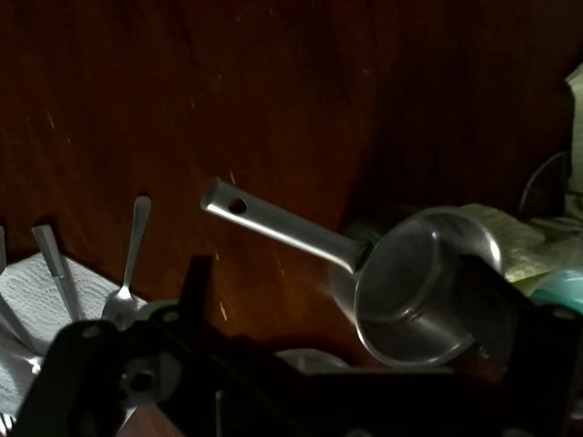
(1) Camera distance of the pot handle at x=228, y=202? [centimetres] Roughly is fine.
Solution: Maybe 29 centimetres.
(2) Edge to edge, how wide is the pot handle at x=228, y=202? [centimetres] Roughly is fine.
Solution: The pot handle at x=228, y=202: about 2 centimetres.
